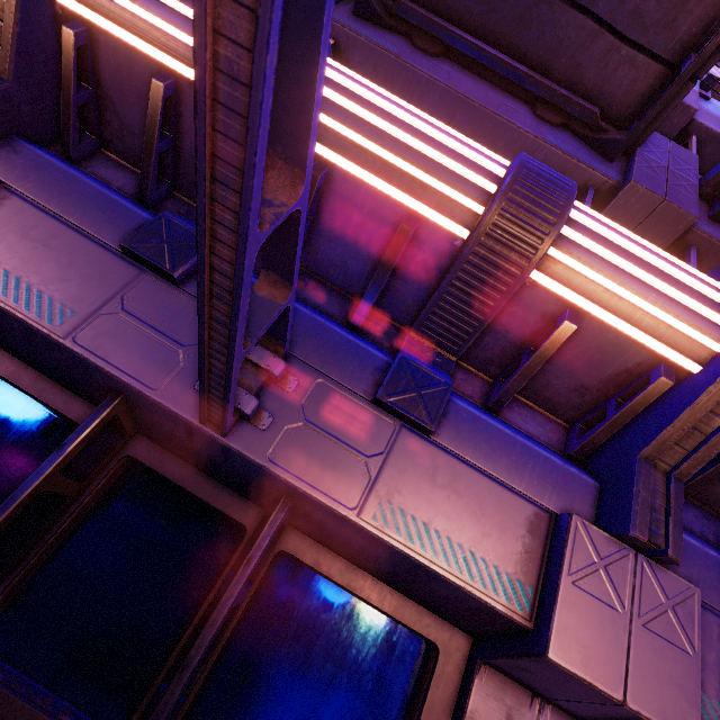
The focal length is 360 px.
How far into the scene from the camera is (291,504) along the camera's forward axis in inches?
81.7

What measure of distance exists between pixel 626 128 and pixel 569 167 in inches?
34.0

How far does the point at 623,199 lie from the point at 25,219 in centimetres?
562

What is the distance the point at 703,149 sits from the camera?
583 cm

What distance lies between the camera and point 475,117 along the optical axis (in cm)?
436

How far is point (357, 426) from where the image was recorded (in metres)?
2.19

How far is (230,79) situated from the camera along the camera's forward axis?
0.75m

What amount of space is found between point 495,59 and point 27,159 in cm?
485

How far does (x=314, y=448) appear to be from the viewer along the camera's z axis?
207cm

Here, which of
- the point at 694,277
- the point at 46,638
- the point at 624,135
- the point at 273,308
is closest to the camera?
the point at 273,308

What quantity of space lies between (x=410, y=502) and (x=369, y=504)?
0.24 metres

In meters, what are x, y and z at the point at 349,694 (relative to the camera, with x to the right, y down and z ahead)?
(-0.07, 2.04, 2.19)

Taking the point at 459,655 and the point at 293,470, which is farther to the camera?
the point at 459,655

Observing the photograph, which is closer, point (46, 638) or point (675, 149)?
point (46, 638)

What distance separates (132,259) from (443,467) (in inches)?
93.5

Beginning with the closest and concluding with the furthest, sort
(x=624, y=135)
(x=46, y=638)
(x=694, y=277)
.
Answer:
(x=46, y=638) < (x=694, y=277) < (x=624, y=135)

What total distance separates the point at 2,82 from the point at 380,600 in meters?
4.12

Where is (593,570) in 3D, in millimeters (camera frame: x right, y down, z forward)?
(1303, 1178, 2010)

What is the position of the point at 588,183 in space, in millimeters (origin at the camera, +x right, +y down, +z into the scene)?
(2755, -2119, 4332)

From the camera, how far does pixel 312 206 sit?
245 cm

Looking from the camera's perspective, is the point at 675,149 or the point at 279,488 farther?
the point at 675,149

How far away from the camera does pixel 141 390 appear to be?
1.99 m

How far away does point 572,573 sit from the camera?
6.49 feet
